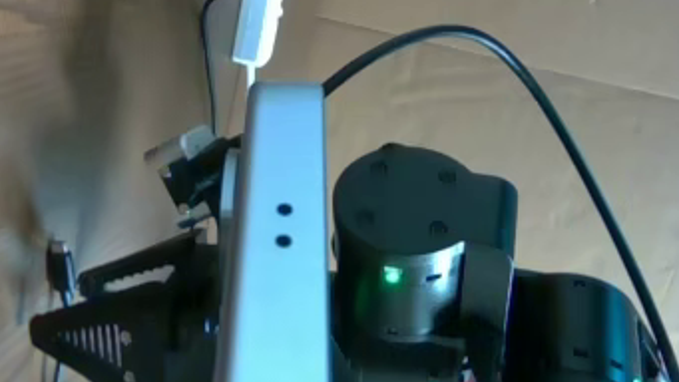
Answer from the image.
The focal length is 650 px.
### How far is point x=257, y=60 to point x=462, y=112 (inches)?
19.4

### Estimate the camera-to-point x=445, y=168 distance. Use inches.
10.5

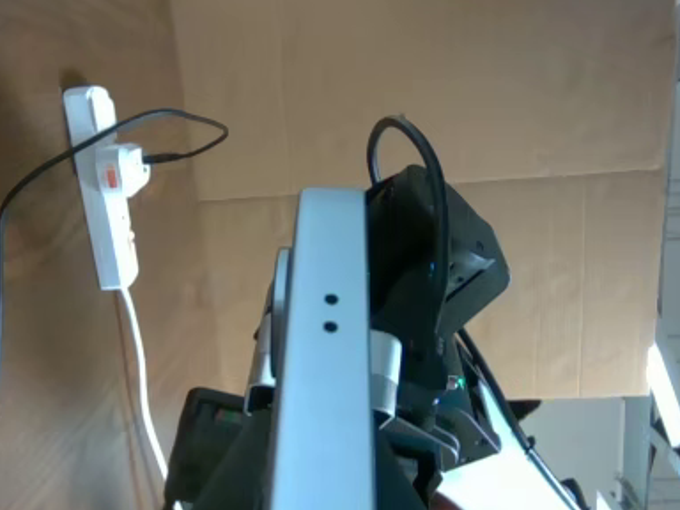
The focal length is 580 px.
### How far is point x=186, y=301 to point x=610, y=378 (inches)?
29.2

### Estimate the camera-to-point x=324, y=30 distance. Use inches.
35.5

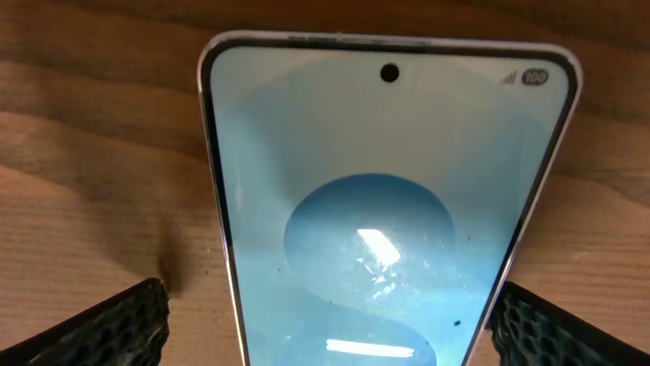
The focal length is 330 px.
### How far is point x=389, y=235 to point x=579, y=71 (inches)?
2.0

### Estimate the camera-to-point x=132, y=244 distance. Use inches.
3.5

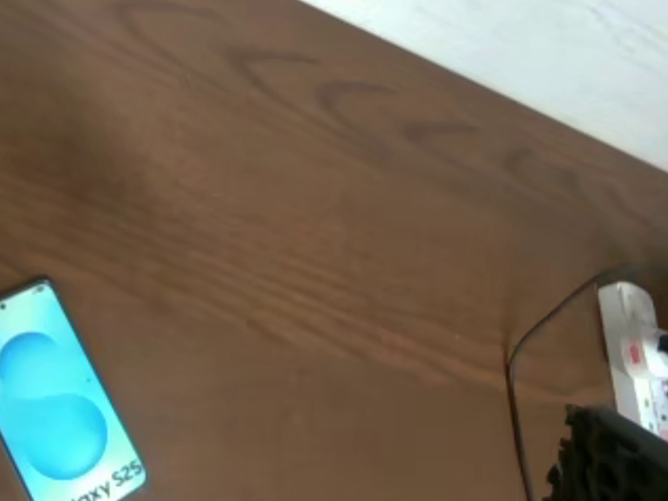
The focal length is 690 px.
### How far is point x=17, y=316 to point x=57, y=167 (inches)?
4.6

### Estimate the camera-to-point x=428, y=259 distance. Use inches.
25.5

